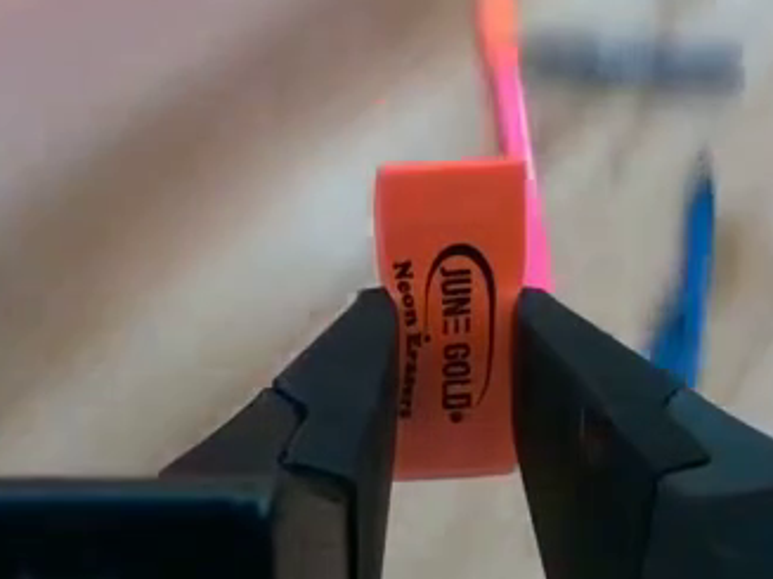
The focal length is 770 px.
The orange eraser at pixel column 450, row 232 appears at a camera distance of 96 mm.
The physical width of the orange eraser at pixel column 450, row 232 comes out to 15 mm.
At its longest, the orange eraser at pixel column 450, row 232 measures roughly 41 mm.
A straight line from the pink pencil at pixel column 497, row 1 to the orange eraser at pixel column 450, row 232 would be 164 mm long.
